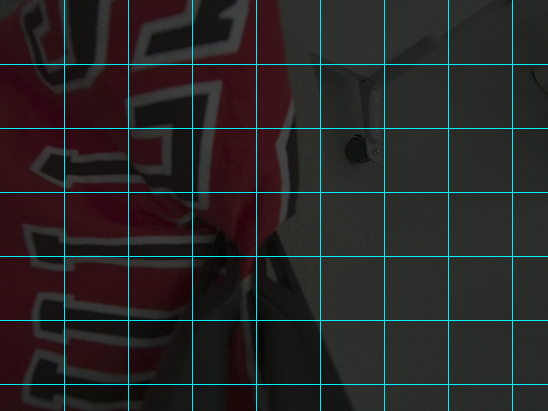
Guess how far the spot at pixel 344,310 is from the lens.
31.1 inches
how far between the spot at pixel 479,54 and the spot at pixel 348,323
49.5 inches
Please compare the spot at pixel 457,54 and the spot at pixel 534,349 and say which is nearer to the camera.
The spot at pixel 534,349
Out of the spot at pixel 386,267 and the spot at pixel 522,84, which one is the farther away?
The spot at pixel 522,84
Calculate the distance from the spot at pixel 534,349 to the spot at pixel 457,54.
39.2 inches
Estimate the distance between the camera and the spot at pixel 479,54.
59.2 inches
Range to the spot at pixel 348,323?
31.0 inches
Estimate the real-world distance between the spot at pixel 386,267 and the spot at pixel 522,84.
49.2 inches
